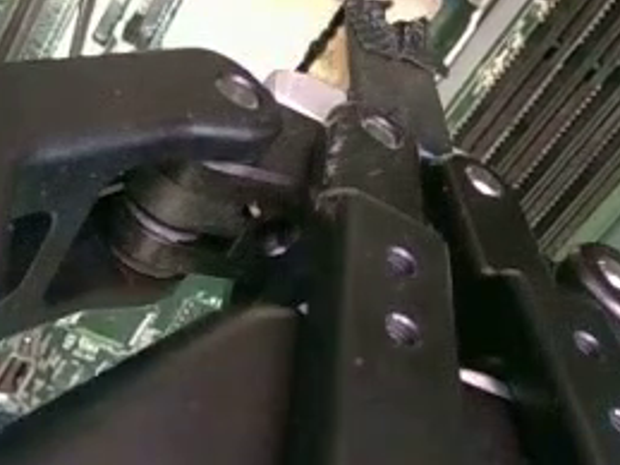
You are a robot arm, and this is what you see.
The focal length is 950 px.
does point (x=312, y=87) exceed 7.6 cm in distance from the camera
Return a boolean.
true
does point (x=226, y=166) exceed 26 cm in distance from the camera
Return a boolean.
false
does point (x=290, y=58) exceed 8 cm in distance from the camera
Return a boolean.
true
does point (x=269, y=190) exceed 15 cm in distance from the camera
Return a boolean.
false
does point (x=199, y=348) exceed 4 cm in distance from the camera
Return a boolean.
true
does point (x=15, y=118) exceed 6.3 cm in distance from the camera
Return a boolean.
true
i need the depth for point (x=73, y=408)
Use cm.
7.0
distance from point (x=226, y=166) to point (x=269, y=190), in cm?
0.7
